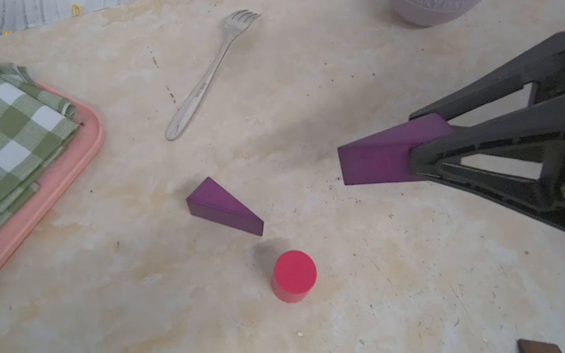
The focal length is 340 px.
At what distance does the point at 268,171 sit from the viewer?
310 mm

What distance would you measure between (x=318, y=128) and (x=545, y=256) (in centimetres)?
21.0

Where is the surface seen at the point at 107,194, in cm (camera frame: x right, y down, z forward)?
(-15.3, 1.6, 27.9)

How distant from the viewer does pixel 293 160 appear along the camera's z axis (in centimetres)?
31.8

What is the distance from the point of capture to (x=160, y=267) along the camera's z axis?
0.257 m

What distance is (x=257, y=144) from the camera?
0.322 metres

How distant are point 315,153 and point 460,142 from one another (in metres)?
0.163

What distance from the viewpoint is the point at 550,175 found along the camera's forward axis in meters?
0.164

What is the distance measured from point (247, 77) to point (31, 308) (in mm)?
276

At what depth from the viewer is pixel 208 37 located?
0.384 metres

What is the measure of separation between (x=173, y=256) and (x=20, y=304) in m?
0.118

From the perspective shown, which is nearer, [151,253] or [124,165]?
[151,253]

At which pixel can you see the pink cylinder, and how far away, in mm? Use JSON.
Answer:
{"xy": [292, 276], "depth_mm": 237}

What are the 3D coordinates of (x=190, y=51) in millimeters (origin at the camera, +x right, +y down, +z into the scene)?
(-103, -129, 371)

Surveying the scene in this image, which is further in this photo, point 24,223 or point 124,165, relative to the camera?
point 124,165

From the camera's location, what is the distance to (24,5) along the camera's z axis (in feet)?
1.169

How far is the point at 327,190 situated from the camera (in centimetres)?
30.7

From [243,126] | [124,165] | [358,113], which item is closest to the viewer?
[124,165]
